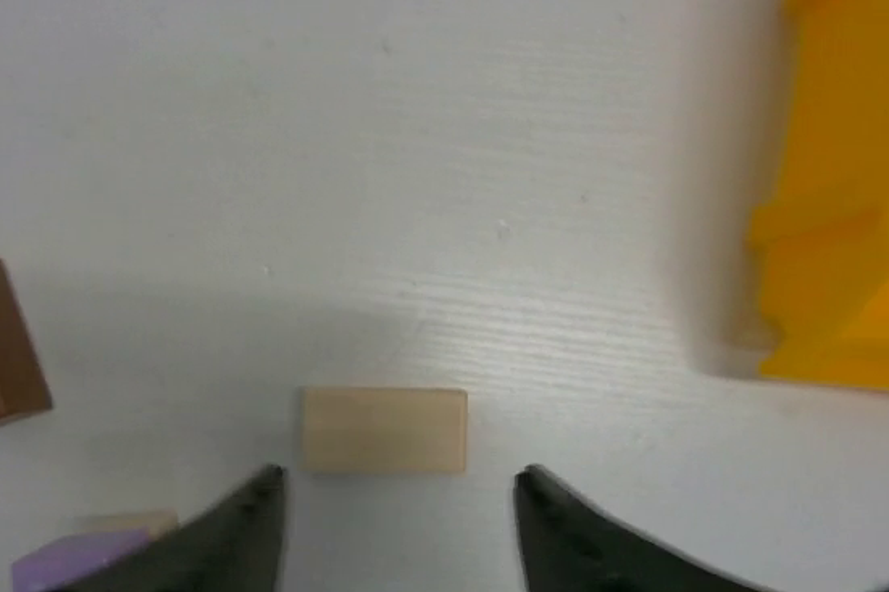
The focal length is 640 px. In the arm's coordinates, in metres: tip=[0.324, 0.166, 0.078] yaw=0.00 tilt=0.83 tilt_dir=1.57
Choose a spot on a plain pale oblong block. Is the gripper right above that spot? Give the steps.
Plain pale oblong block: at (358, 429)
Spot straight below the gripper: (401, 442)
Offset right in the picture ≈ -0.015 m
Offset up in the picture ≈ 0.004 m
Picture right, in the arm's axes = (cos(yaw), sin(yaw)) = (cos(0.00), sin(0.00)) = (1.000, 0.000)
Picture up, in the arm's axes = (-sin(yaw), cos(yaw)) = (0.000, 1.000)
Move = offset right × picture right + offset up × picture up = -0.015 × (1.000, 0.000) + 0.004 × (0.000, 1.000) = (-0.015, 0.004) m
New position = tip + move = (0.324, 0.166) + (-0.015, 0.004) = (0.309, 0.170) m
Length of the move = √((-0.015)² + 0.004²) = 0.016 m
Lined up (within 0.02 m)? 0.016 < 0.02, so yes
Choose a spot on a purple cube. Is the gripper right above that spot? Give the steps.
Purple cube: at (65, 560)
Spot straight below the gripper: (401, 442)
Offset right in the picture ≈ -0.097 m
Offset up in the picture ≈ -0.030 m
Picture right, in the arm's axes = (cos(yaw), sin(yaw)) = (cos(0.00), sin(0.00)) = (1.000, 0.000)
Picture up, in the arm's axes = (-sin(yaw), cos(yaw)) = (0.000, 1.000)
Move = offset right × picture right + offset up × picture up = -0.097 × (1.000, 0.000) + (-0.030) × (0.000, 1.000) = (-0.097, -0.030) m
New position = tip + move = (0.324, 0.166) + (-0.097, -0.030) = (0.227, 0.136) m
Length of the move = √((-0.097)² + (-0.030)²) = 0.102 m
Lined up (within 0.02 m)? 0.102 ≥ 0.02, so no
